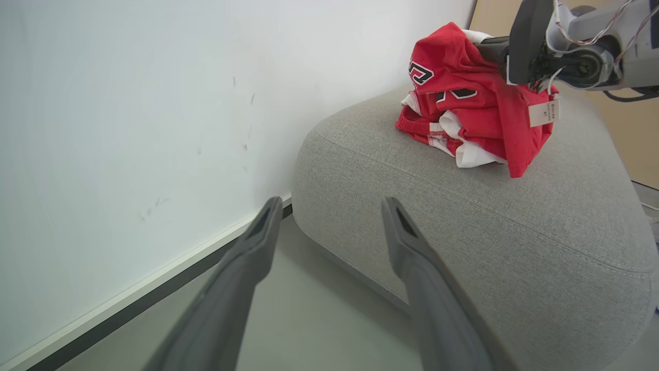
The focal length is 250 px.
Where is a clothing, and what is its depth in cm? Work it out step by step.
Pixel: (464, 103)
Opposite edges: (409, 63), (542, 146)
Size in pixels = sqrt((542 - 409)^2 + (146 - 63)^2) = 157 px
Physical size: about 20.4 cm
Depth = focal length * physical size / size in pixels = 250 * 20.4 / 157 = 32.5 cm
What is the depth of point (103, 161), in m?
0.324
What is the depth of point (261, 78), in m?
0.462
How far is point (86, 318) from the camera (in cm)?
37.5
